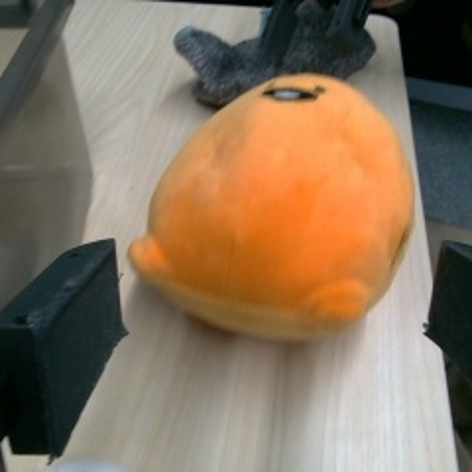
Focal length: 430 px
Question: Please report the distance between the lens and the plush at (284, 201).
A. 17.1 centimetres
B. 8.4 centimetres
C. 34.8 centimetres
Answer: A

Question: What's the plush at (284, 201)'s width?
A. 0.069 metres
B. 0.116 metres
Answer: B

